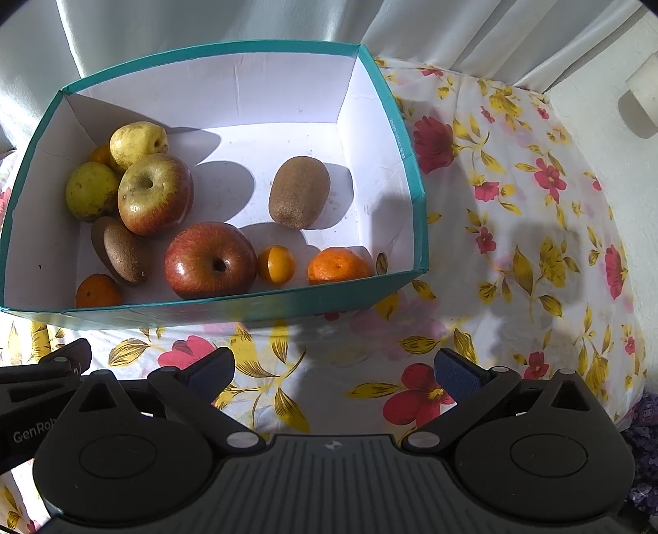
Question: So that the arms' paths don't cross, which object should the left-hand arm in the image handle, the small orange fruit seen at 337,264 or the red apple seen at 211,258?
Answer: the red apple

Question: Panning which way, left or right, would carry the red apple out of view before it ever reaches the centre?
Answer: right

